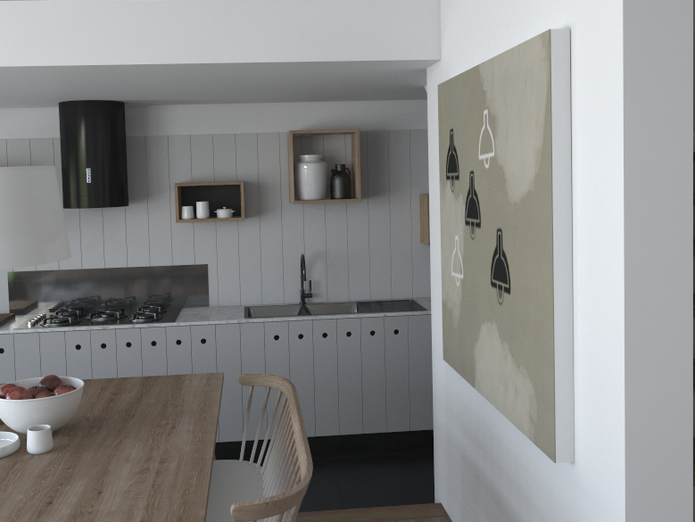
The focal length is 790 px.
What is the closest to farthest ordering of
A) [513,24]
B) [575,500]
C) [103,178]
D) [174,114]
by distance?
[575,500], [513,24], [103,178], [174,114]

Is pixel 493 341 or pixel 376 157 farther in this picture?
pixel 376 157

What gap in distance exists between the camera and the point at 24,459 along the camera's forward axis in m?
2.53

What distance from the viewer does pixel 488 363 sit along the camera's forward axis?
288 cm

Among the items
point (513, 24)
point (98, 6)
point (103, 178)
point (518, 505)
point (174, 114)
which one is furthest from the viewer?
point (174, 114)

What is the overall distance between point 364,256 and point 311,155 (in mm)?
838

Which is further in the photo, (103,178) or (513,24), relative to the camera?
(103,178)

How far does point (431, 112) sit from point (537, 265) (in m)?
1.67

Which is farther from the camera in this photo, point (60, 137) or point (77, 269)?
point (77, 269)

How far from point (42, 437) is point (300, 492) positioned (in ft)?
3.23

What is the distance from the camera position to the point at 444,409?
12.6 feet

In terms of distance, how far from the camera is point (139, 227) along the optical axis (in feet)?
17.6

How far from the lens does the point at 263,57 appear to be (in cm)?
350

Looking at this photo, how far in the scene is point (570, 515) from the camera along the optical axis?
235cm

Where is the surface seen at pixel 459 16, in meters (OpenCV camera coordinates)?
(0.47, -1.02, 3.26)

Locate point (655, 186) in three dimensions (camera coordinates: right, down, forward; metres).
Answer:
(0.74, -0.18, 1.92)

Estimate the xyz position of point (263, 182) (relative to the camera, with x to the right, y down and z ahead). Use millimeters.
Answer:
(-584, -545, 5434)

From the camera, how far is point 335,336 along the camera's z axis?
16.5ft

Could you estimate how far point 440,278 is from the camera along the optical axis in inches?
150

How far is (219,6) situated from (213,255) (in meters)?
2.30

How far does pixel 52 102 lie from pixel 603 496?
409cm

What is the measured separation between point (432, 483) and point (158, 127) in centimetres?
291

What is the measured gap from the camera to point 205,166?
5.37 metres
